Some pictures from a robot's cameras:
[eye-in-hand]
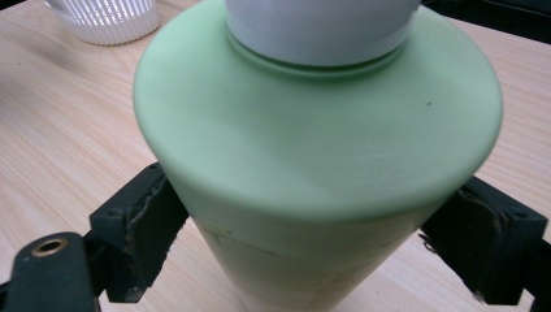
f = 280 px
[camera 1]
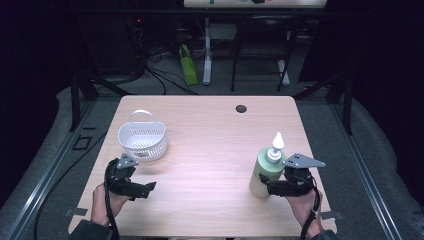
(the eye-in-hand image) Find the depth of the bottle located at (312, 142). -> about 4.6 cm
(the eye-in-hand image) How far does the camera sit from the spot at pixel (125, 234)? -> about 6.3 cm
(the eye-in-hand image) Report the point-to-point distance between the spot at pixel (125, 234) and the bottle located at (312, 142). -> about 4.7 cm
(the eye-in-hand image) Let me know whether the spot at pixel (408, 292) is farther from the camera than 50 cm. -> no
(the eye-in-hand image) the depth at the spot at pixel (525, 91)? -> about 32.7 cm
